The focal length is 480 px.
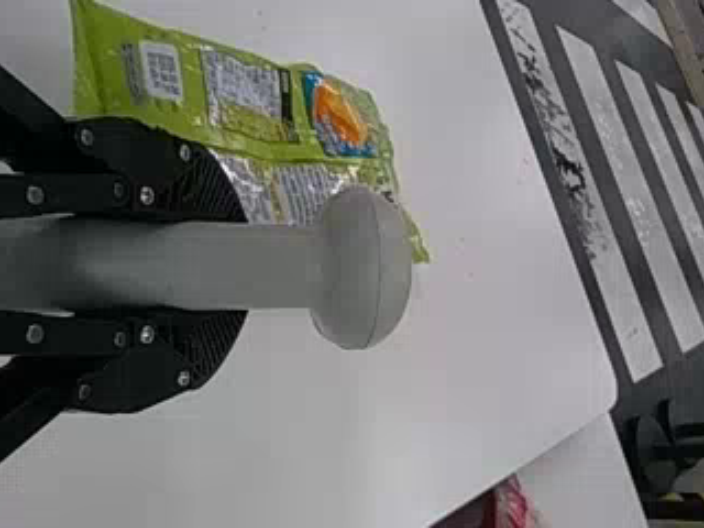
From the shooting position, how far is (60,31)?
313mm

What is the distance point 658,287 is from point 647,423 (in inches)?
40.30

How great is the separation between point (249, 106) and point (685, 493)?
2408 mm

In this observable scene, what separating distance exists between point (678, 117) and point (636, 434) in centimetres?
375.6

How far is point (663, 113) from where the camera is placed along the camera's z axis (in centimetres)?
405.4

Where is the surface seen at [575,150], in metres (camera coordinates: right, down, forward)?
(1.259, -0.640, 2.587)

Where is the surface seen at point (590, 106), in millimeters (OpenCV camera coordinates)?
(1556, -1028, 2977)

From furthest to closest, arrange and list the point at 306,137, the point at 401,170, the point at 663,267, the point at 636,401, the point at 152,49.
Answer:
the point at 663,267
the point at 636,401
the point at 401,170
the point at 306,137
the point at 152,49

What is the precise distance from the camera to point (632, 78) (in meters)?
3.821

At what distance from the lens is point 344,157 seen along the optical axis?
359mm

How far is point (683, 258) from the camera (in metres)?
3.130

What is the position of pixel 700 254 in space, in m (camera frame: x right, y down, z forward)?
(2.639, -0.075, 3.384)

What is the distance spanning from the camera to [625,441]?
1.938m

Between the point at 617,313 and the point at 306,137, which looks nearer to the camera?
the point at 306,137

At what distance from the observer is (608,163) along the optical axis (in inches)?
111.82

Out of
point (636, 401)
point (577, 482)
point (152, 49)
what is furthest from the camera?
point (636, 401)

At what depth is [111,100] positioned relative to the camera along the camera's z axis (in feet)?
0.916

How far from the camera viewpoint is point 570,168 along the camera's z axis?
8.162 feet

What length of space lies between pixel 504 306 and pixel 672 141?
14.682 feet

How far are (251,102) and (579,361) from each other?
442 millimetres

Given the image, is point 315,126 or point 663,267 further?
point 663,267

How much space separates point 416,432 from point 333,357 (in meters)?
0.091

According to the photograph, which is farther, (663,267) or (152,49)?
(663,267)
